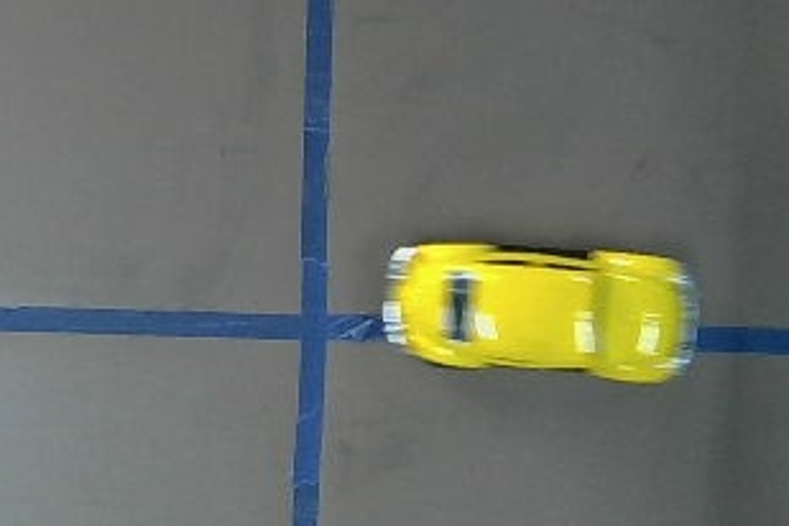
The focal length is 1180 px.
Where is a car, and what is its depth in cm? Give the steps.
Pixel: (611, 315)
Endpoints: (387, 296), (695, 322)
Apparent span = √((695 − 387)² + (322 − 296)²) = 309 px
Physical span ≈ 11.6 cm
Distance from the camera = focal length × physical span ÷ apparent span = 1180 × 11.6 ÷ 309 = 44.3 cm
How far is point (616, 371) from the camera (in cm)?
43.3
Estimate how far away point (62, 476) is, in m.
0.469
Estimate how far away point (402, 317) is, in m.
0.456
